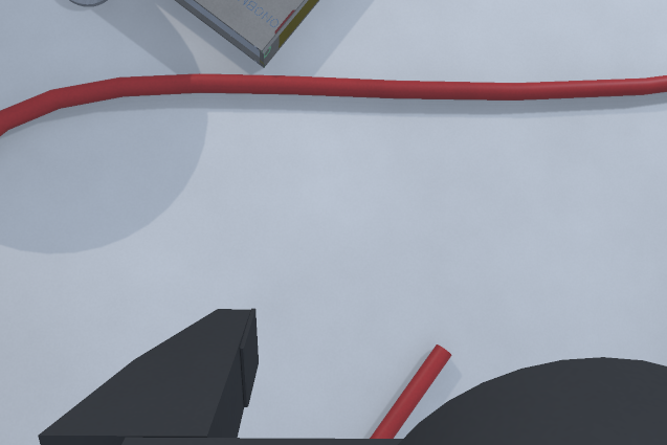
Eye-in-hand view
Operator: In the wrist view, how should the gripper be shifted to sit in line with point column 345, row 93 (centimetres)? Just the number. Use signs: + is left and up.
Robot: [+2.8, +4.2]
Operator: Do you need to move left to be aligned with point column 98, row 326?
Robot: Yes
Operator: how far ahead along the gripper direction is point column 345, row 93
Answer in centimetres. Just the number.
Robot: 10.7
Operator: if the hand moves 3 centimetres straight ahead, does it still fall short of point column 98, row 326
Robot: Yes
